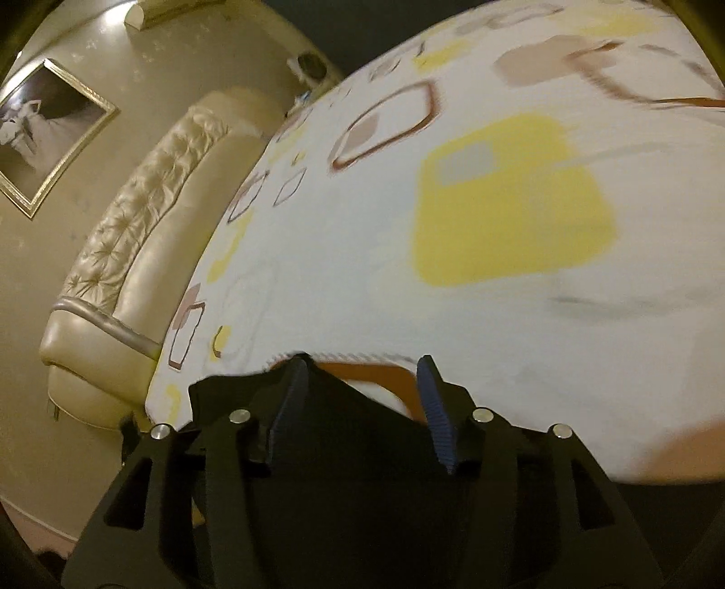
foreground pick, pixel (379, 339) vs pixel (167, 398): Pixel (379, 339)
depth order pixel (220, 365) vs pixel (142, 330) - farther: Pixel (142, 330)
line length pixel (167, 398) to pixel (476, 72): 105.5 cm
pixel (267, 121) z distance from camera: 139.9 cm
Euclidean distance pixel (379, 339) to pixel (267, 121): 170.5 cm
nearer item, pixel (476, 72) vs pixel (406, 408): Pixel (406, 408)
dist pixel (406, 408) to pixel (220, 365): 38.0 cm
